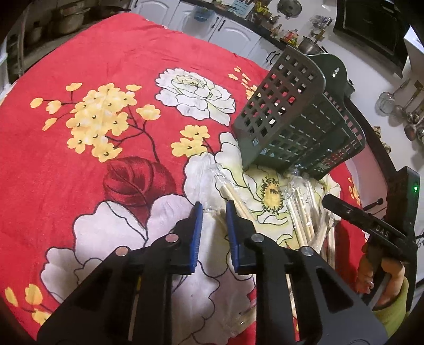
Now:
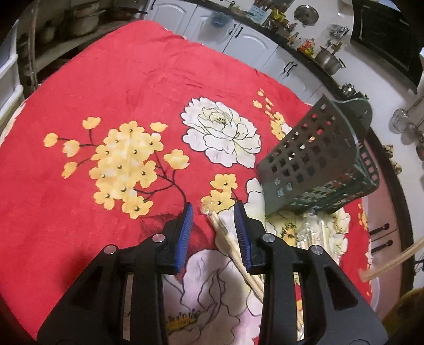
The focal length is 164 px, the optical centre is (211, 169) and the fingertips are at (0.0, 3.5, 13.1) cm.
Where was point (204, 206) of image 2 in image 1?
[173, 151]
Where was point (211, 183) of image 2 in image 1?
[181, 132]
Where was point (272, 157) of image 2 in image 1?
[245, 112]
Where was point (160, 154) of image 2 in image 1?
[133, 107]
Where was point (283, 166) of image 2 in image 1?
[256, 116]
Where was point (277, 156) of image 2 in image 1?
[249, 109]
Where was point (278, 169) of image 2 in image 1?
[251, 121]
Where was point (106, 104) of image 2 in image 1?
[88, 73]
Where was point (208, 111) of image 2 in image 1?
[182, 77]
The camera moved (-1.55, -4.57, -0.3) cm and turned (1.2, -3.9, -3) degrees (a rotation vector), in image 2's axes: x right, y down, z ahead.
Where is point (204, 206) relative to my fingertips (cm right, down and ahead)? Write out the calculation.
Same point in image 1: (173, 151)
Lens distortion: small
With the camera's turn undone = (173, 151) rotated by (-1.2, 3.9, 3) degrees = (186, 153)
Shift in y = 153 - 206 = -53 px
Pixels from centre = 153 - 169 = -16 px
Depth = (focal length × move down - pixels from centre × move ahead) / shift = (164 × (-4.57) - (-16) × (-0.3)) / (-53) = (-749.48 - 4.8) / (-53) = -754.28 / (-53) = 14.2 cm
Right of the camera = (x - centre x) × depth / focal length = (204 - 211) × 14.2 / 164 = -0.6 cm
Down from the camera = (y - centre y) × depth / focal length = (206 - 169) × 14.2 / 164 = 3.2 cm
From the fingertips = (right, down, depth) - fingertips = (-0.6, 3.2, 14.2) - (0.0, 3.5, 13.1) = (-0.6, -0.3, 1.1) cm
If I closed now, would that point be between the fingertips? maybe
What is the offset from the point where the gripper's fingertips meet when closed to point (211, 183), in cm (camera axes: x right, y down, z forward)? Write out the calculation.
Same point in image 1: (181, 132)
Lens distortion: small
With the camera's turn undone = (181, 132) rotated by (-1.2, 3.9, 3) degrees = (194, 135)
Shift in y = 135 - 183 = -48 px
Pixels from centre = 135 - 169 = -34 px
Depth = (focal length × move down - pixels from centre × move ahead) / shift = (164 × (-4.57) - (-34) × (-0.3)) / (-48) = (-749.48 - 10.2) / (-48) = -759.68 / (-48) = 15.8 cm
Right of the camera = (x - centre x) × depth / focal length = (211 - 211) × 15.8 / 164 = 0.0 cm
Down from the camera = (y - centre y) × depth / focal length = (183 - 169) × 15.8 / 164 = 1.3 cm
From the fingertips = (right, down, depth) - fingertips = (0.0, 1.3, 15.8) - (0.0, 3.5, 13.1) = (0.0, -2.2, 2.7) cm
If I closed now, would that point be between the fingertips? no
